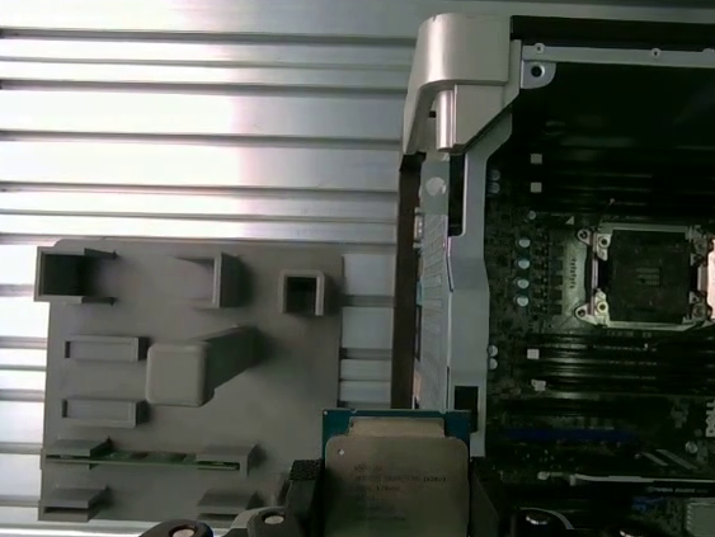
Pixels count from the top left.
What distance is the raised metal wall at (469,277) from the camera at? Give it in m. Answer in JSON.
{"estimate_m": 0.215}
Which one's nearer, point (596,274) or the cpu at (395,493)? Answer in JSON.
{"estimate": "cpu at (395,493)"}
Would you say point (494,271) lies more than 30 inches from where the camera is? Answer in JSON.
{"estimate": false}
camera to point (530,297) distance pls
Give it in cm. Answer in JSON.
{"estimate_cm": 35.6}
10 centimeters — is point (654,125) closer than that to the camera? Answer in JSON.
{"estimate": false}
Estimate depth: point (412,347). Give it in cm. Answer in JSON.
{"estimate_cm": 36.0}
